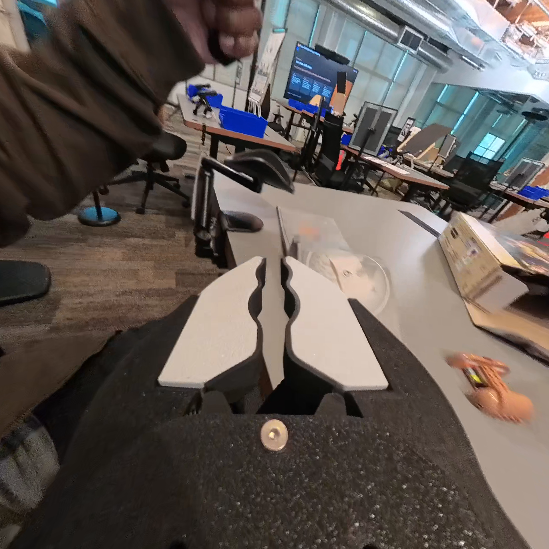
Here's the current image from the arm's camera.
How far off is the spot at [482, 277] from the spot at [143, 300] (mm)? 1335
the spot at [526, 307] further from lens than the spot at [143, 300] no
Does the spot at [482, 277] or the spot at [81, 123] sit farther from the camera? spot at [482, 277]
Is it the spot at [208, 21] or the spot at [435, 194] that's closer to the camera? spot at [208, 21]
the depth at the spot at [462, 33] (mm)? 4684
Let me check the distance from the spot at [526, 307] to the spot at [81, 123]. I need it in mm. 729
